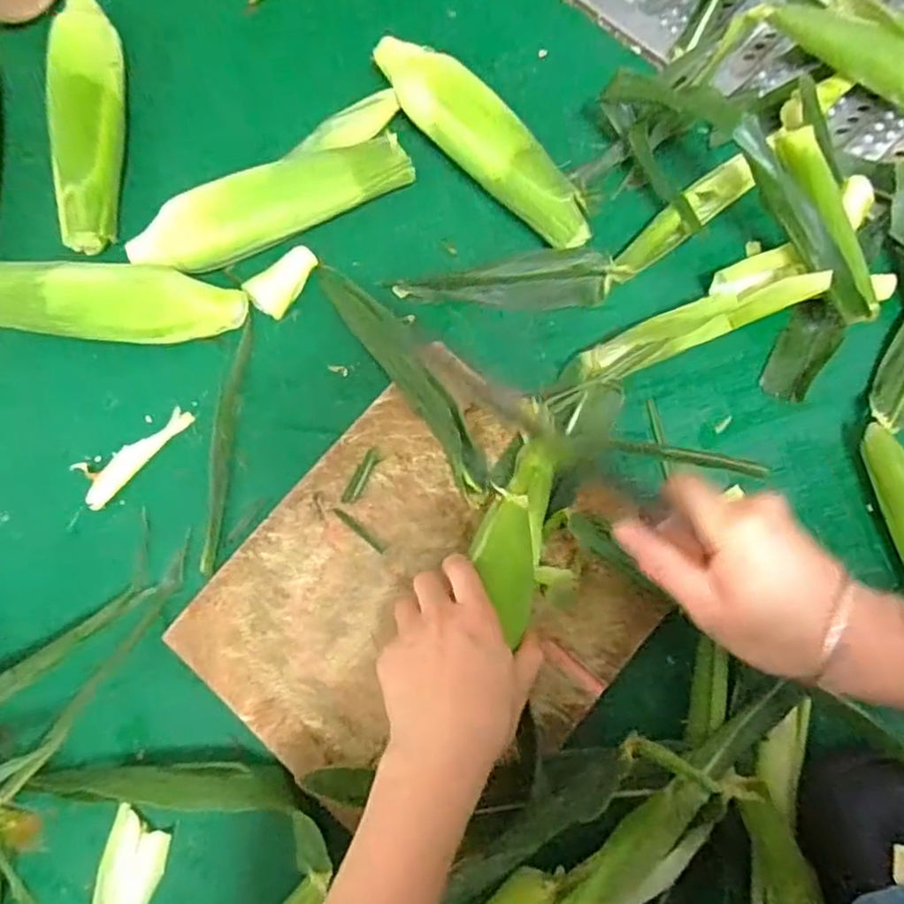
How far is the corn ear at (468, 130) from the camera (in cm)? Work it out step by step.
Edge pixels: (379, 40), (590, 239)
Actual size: about 23.2 cm
Size in pixels = sqrt((590 - 379)^2 + (239 - 40)^2) = 290 px
Focal length: about 680 px
Distance = focal length * actual size / size in pixels = 680 * 23.2 / 290 = 54.4 cm
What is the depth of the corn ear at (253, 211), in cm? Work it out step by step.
Edge pixels: (128, 260), (400, 144)
Actual size: about 23.6 cm
Size in pixels = sqrt((400 - 128)^2 + (260 - 144)^2) = 296 px
Distance = focal length * actual size / size in pixels = 680 * 23.6 / 296 = 54.2 cm
